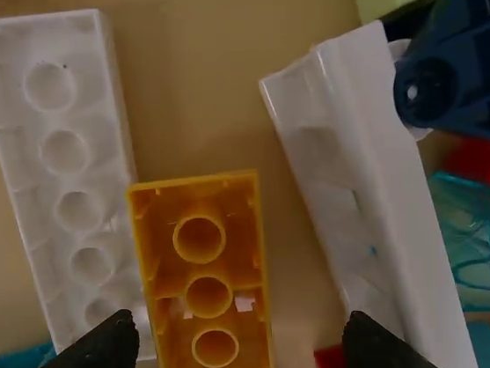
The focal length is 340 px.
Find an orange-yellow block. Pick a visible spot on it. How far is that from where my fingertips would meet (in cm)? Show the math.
Where the fingertips would meet: at (239, 330), depth: about 9.5 cm
Orange-yellow block: at (198, 224), depth: about 9.2 cm
Ahead = object depth - fingertip depth = 9.2 - 9.5 = -0.3 cm
Right of the fingertips: about -1.1 cm
Down from the fingertips: about -2.9 cm
Total distance = sqrt(ahead^2 + right^2 + down^2) = sqrt((-0.3)^2 + (-1.1)^2 + (-2.9)^2) = 3.1 cm
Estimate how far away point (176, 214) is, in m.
0.09
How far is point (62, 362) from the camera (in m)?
0.06
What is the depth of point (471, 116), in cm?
7.4
